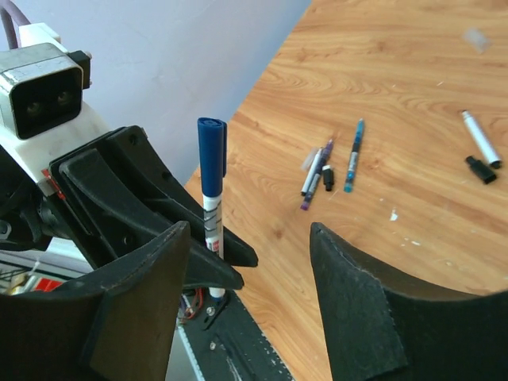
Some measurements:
The grey pen @ <482, 137> must be brought in line with the gripper. Does it move left or right in the image?
left
Is the teal pen @ <355, 155> positioned left of the gripper? Reply YES or NO.
NO
What lateral direction should the gripper take to approach the small black cap @ <327, 177>?
right
Will the fingertips go beyond the grey pen @ <482, 137> if the gripper is pushed forward 400 mm? Reply YES or NO.
YES
